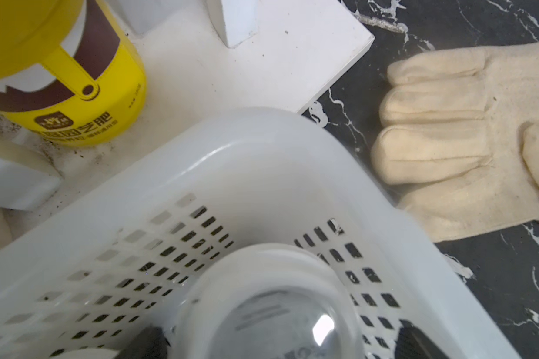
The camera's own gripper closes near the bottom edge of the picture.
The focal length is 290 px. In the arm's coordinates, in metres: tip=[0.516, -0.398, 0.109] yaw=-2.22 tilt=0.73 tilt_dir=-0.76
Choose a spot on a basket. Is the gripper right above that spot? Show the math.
Basket: at (281, 140)
Going straight down, the gripper lands at: (269, 304)
Error right in the picture ≈ -0.002 m
Error up in the picture ≈ 0.060 m
Picture right, in the arm's axes = (cos(yaw), sin(yaw)) = (cos(-2.22), sin(-2.22)) = (-0.605, -0.797)
Picture up, in the arm's axes = (-sin(yaw), cos(yaw)) = (0.797, -0.605)
Move = error right * picture right + error up * picture up = -0.002 * (-0.605, -0.797) + 0.060 * (0.797, -0.605) = (0.049, -0.035) m
New position = tip + move = (0.516, -0.398) + (0.049, -0.035) = (0.565, -0.433) m
Length of the move = sqrt(0.049^2 + (-0.035)^2) = 0.060 m
Lined up (within 0.02 m)? 0.060 >= 0.02, so no
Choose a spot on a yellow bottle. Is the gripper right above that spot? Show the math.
Yellow bottle: at (10, 36)
Going straight down, the gripper lands at: (269, 304)
Error right in the picture ≈ -0.091 m
Error up in the picture ≈ 0.090 m
Picture right, in the arm's axes = (cos(yaw), sin(yaw)) = (cos(-2.22), sin(-2.22)) = (-0.605, -0.797)
Picture up, in the arm's axes = (-sin(yaw), cos(yaw)) = (0.797, -0.605)
Move = error right * picture right + error up * picture up = -0.091 * (-0.605, -0.797) + 0.090 * (0.797, -0.605) = (0.127, 0.018) m
New position = tip + move = (0.516, -0.398) + (0.127, 0.018) = (0.643, -0.380) m
Length of the move = sqrt(0.127^2 + 0.018^2) = 0.128 m
Lined up (within 0.02 m)? 0.128 >= 0.02, so no
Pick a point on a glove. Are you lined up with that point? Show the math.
Glove: at (530, 127)
Going straight down, the gripper lands at: (269, 304)
Error right in the picture ≈ 0.190 m
Error up in the picture ≈ 0.112 m
Picture right, in the arm's axes = (cos(yaw), sin(yaw)) = (cos(-2.22), sin(-2.22)) = (-0.605, -0.797)
Picture up, in the arm's axes = (-sin(yaw), cos(yaw)) = (0.797, -0.605)
Move = error right * picture right + error up * picture up = 0.190 * (-0.605, -0.797) + 0.112 * (0.797, -0.605) = (-0.026, -0.219) m
New position = tip + move = (0.516, -0.398) + (-0.026, -0.219) = (0.490, -0.617) m
Length of the move = sqrt((-0.026)^2 + (-0.219)^2) = 0.221 m
Lined up (within 0.02 m)? 0.221 >= 0.02, so no
